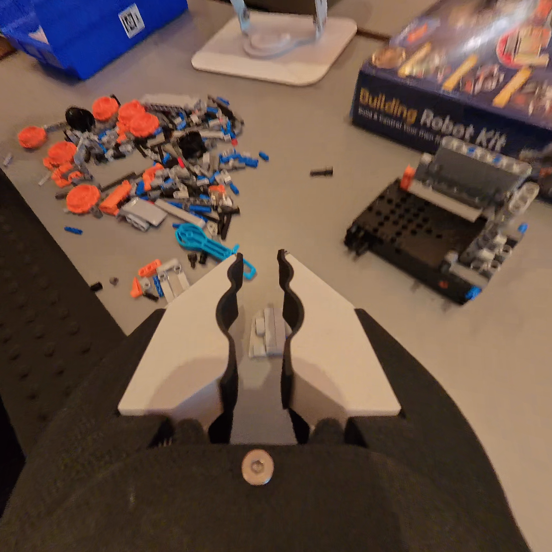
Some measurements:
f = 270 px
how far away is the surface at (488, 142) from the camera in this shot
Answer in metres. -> 0.247 m
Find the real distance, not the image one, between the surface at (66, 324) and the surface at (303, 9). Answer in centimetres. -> 60.0 cm
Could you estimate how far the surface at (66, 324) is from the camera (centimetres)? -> 22.5 cm
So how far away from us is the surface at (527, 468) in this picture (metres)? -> 0.169 m
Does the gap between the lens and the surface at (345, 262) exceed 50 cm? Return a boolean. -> false
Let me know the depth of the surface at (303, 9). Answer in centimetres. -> 47.3 cm
